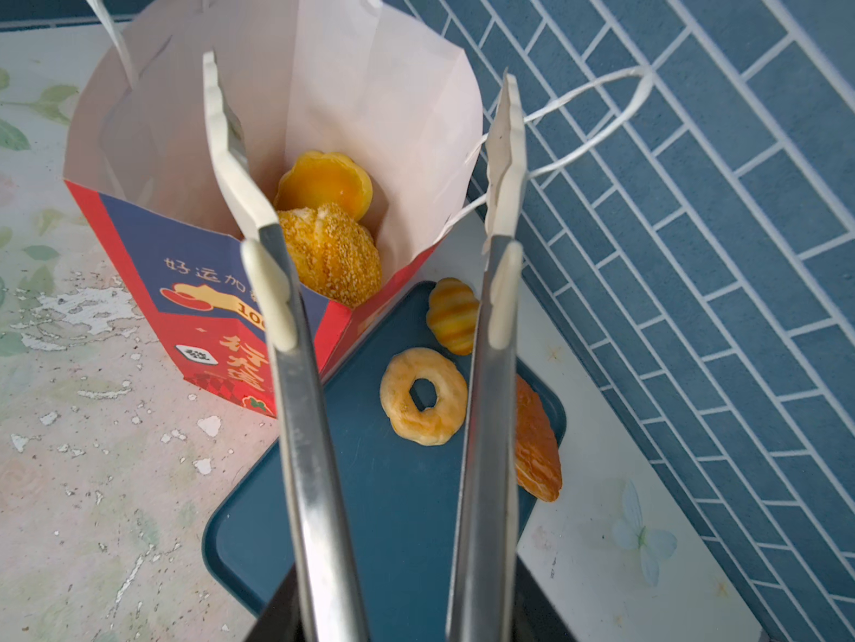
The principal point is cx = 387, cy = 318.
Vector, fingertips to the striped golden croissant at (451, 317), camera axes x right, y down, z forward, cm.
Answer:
(6.2, -7.6, 34.5)
